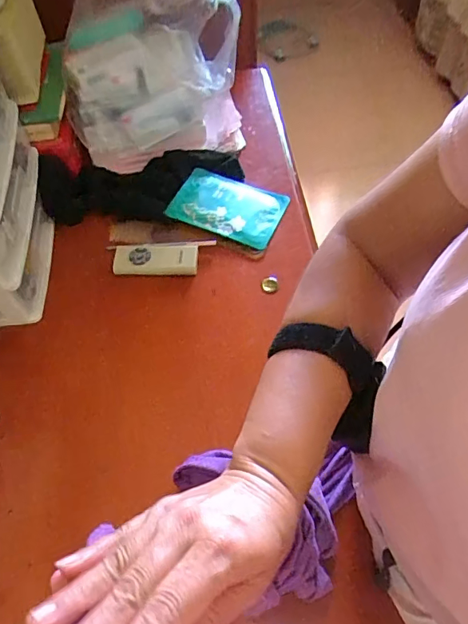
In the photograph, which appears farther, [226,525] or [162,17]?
[162,17]

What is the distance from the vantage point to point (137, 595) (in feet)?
0.69

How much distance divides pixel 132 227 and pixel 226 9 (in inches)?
10.90

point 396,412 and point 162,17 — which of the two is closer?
point 396,412

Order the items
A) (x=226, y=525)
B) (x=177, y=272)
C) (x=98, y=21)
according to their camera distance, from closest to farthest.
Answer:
(x=226, y=525) → (x=177, y=272) → (x=98, y=21)

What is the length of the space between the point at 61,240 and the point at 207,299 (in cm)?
21.2

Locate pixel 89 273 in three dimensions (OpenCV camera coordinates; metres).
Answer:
(-0.184, -0.048, 0.604)

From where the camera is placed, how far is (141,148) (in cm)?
68.0

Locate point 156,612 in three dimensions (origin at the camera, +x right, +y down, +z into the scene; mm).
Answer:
(-34, 133, 204)

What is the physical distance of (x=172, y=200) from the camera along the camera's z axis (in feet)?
2.15

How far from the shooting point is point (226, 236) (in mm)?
625

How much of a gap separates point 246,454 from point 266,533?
57 mm

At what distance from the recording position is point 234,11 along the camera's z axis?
0.56 meters

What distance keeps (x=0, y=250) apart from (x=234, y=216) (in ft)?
0.97

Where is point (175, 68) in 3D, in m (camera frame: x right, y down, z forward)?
(-0.079, -0.326, 0.653)

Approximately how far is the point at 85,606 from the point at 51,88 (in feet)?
2.09

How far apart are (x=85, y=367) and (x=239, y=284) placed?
215 millimetres

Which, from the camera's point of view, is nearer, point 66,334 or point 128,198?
point 66,334

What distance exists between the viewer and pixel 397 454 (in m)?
0.28

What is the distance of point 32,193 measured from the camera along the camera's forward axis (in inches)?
23.57

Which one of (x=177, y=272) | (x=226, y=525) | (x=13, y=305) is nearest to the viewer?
(x=226, y=525)

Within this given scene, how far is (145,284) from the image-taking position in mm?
600

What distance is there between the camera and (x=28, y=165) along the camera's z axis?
0.61 m
